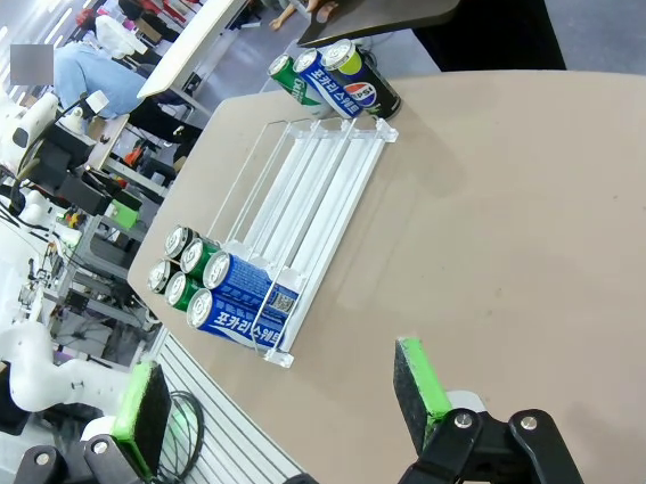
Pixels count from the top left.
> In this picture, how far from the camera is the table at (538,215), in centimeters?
Approx. 41.1 centimeters
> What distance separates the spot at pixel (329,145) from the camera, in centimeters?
Approx. 69.6 centimeters
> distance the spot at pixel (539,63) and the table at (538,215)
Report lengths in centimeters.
Approx. 69.4 centimeters
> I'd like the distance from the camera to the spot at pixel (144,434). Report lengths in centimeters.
Approx. 10.2 centimeters
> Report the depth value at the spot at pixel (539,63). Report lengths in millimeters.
Approx. 872 millimeters
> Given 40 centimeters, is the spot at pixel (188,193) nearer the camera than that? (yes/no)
No
